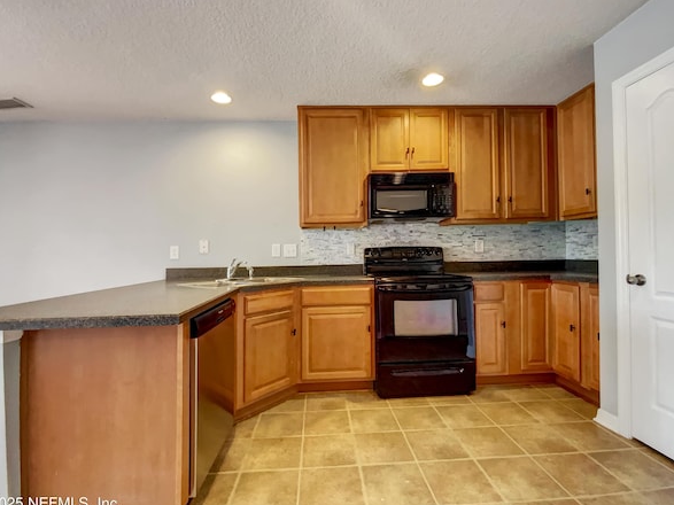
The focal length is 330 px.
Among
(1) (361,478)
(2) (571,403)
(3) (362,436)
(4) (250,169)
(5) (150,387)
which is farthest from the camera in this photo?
(4) (250,169)

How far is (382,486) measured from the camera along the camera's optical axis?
4.96ft

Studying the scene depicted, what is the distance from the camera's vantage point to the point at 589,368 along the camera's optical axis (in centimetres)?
222

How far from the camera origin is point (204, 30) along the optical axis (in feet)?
5.84

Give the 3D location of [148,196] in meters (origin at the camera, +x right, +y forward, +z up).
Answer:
(-1.67, 2.98, 0.49)

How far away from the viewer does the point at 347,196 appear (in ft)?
8.91

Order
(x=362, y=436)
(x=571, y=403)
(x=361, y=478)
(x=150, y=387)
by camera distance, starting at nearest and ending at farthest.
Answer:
(x=150, y=387)
(x=361, y=478)
(x=362, y=436)
(x=571, y=403)

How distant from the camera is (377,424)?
2078 millimetres

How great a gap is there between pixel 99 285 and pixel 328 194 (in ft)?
7.18

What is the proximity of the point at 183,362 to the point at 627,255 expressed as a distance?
2.28 meters

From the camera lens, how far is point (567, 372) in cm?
242

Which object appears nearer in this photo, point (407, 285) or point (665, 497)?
point (665, 497)

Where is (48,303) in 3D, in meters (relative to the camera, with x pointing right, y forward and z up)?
(-1.20, 1.41, -0.21)

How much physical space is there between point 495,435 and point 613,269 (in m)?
1.18

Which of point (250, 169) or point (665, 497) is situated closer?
point (665, 497)

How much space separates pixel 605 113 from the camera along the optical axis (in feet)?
6.23

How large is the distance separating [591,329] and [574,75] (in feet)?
5.81

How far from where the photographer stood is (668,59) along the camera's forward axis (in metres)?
1.54

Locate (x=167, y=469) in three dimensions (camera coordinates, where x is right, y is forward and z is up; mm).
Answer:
(-643, 1270, -826)

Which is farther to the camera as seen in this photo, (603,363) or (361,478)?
(603,363)

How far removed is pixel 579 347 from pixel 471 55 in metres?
2.11

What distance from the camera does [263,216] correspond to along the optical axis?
9.88 ft

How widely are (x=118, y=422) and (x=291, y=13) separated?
6.46ft
